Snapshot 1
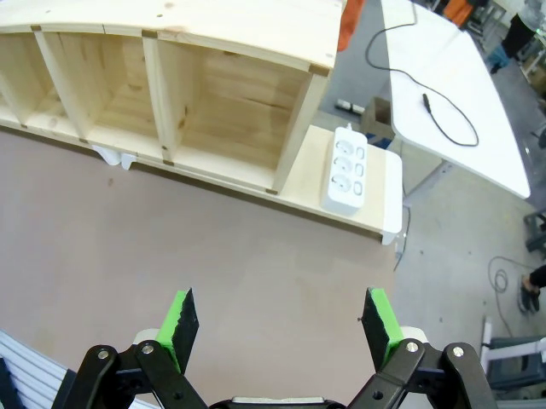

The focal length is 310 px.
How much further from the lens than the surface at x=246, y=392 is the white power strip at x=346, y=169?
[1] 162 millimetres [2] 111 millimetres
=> 2
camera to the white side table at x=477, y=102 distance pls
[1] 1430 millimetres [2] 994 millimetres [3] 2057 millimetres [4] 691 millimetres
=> 2
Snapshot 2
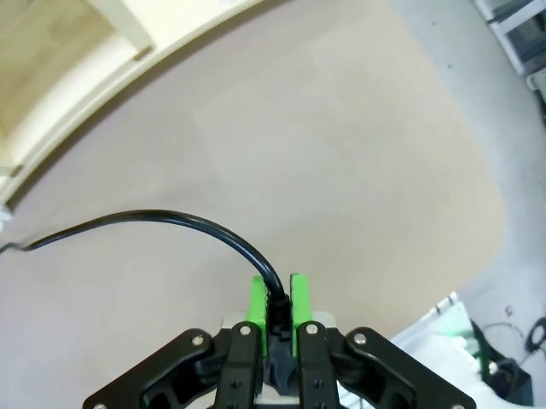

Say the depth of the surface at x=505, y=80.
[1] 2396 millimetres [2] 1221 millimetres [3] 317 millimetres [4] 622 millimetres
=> 2
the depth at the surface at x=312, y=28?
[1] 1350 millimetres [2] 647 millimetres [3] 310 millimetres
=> 3
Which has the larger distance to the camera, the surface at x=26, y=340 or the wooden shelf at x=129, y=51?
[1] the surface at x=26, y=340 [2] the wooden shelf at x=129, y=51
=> 1
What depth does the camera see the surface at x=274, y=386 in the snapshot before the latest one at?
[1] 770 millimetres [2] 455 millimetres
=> 2
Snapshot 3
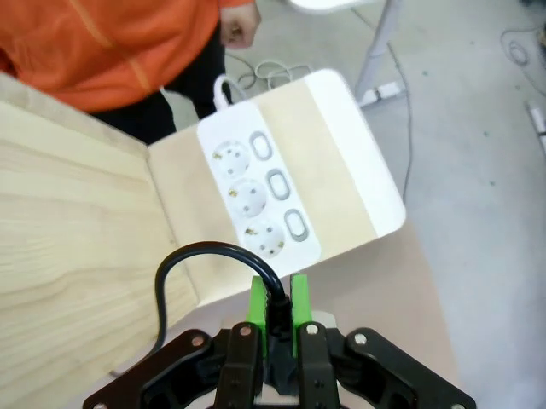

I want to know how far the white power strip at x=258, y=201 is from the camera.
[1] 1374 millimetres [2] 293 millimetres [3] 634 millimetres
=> 2
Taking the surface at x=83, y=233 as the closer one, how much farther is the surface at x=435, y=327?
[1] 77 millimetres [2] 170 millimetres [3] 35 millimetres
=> 2
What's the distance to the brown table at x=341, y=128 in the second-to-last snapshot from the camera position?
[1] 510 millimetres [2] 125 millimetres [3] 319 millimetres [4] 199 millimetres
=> 3
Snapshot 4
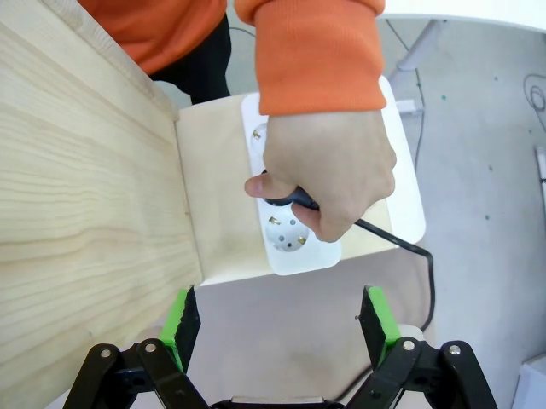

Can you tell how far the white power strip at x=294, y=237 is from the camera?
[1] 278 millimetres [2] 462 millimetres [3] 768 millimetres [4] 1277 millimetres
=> 1
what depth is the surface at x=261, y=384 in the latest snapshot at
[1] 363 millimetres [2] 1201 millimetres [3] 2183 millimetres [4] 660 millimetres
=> 1
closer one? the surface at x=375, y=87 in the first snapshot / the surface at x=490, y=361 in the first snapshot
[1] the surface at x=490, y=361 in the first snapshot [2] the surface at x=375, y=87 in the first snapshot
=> 1
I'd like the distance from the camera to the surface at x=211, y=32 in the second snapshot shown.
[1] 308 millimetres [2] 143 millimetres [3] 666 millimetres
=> 1
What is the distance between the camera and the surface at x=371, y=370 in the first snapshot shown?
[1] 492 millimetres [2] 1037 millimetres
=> 1
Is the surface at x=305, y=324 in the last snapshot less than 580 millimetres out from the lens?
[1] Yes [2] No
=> 1
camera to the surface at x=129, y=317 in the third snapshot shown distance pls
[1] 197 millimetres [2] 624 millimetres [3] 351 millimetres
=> 1
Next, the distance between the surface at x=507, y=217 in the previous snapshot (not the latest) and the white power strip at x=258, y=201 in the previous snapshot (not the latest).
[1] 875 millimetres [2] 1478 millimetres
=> 2
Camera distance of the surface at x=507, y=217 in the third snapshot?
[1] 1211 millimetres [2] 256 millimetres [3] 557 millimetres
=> 1
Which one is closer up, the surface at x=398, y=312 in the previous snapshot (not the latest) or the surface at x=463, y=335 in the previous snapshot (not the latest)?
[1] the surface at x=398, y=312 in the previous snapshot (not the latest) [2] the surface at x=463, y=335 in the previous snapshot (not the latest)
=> 1
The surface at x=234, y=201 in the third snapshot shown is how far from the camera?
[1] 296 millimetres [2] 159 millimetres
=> 1
